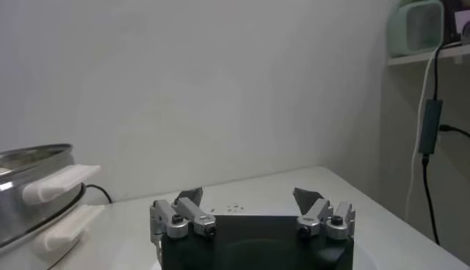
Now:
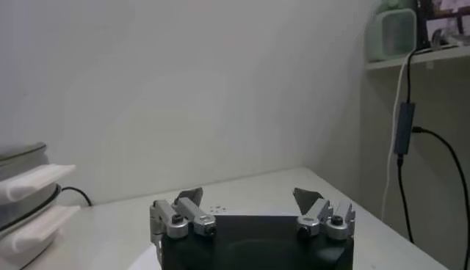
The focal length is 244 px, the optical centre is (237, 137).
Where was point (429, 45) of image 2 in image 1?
[459, 38]
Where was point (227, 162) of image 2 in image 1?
[244, 161]
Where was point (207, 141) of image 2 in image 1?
[224, 140]
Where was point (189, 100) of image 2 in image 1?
[206, 99]
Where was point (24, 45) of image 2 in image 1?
[48, 48]
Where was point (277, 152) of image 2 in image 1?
[295, 151]
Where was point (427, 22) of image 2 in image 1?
[456, 13]
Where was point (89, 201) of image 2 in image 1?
[110, 198]
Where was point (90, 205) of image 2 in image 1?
[111, 202]
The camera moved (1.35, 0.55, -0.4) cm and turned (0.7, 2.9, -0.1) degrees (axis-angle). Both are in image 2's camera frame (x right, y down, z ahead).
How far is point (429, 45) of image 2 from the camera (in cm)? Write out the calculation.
Match in image 1: (459, 38)
Lens distortion: small
With the camera's turn undone = (459, 38) rotated by (-0.7, -2.9, 0.1) degrees = (437, 46)
Shift in x = 437 - 429 = 8 px, too small to triangulate
Estimated depth: about 66.4 cm
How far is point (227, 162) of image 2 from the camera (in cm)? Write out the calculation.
Match in image 1: (244, 161)
Lens distortion: small
With the camera's turn undone = (244, 161) rotated by (-0.7, -2.9, 0.1) degrees = (232, 164)
Shift in x = 232 - 227 = 5 px, too small to triangulate
Estimated depth: about 71.1 cm
